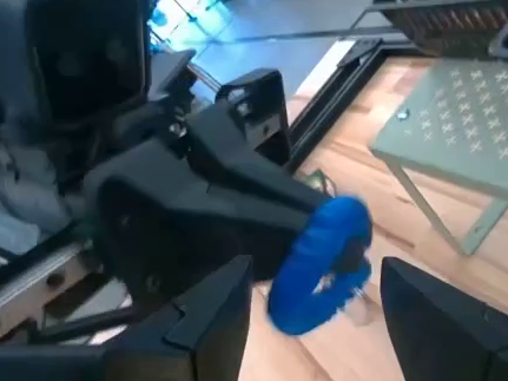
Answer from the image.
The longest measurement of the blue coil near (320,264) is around 0.046 metres.
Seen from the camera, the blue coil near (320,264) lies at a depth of 0.110 metres.
